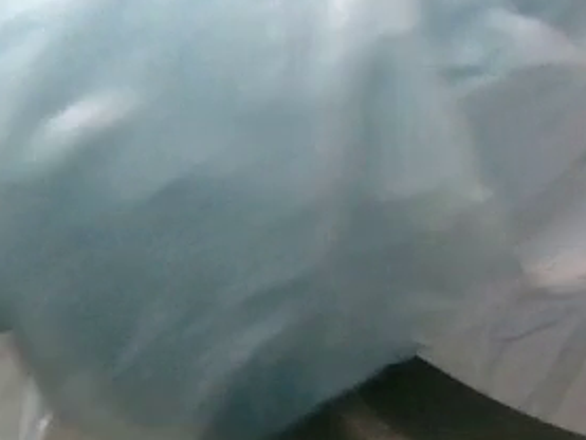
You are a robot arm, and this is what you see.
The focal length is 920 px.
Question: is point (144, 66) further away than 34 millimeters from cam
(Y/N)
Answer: Y

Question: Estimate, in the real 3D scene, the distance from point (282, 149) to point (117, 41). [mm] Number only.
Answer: 16

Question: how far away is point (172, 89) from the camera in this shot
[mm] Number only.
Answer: 72

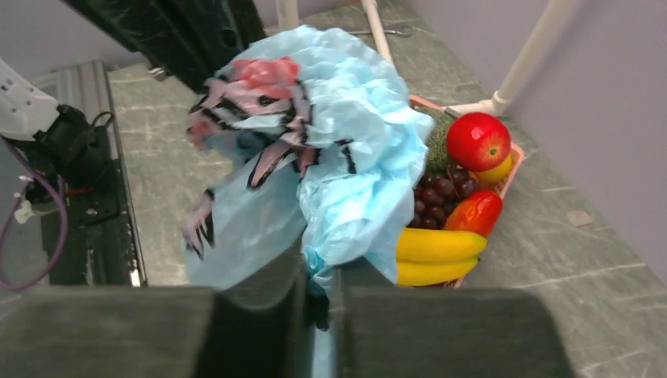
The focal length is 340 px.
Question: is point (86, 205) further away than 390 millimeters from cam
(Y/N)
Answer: Y

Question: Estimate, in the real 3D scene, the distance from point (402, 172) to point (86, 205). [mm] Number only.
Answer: 611

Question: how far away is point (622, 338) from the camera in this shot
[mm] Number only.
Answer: 475

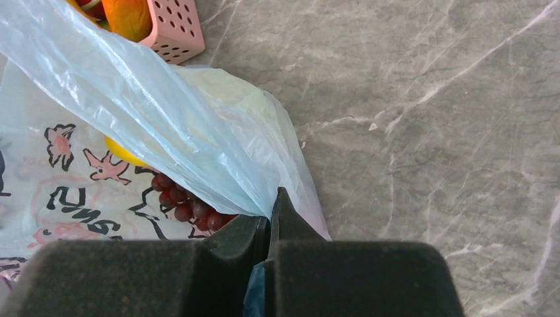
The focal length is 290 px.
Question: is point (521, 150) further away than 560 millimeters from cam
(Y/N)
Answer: N

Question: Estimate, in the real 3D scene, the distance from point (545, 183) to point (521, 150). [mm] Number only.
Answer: 32

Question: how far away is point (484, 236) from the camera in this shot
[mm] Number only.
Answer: 250

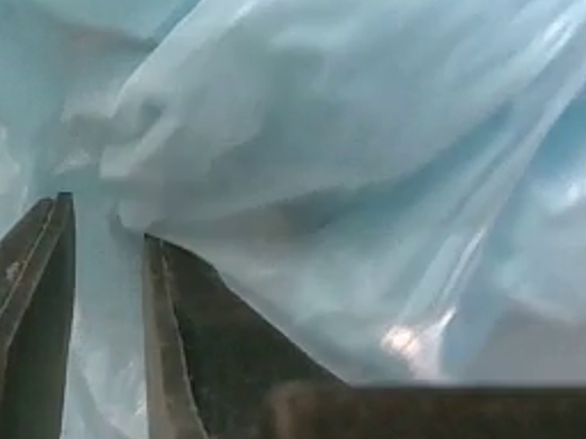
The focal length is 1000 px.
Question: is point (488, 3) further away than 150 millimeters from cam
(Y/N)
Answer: N

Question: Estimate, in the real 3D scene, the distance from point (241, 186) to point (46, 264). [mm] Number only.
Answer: 27

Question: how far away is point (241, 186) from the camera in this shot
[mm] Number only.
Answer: 106

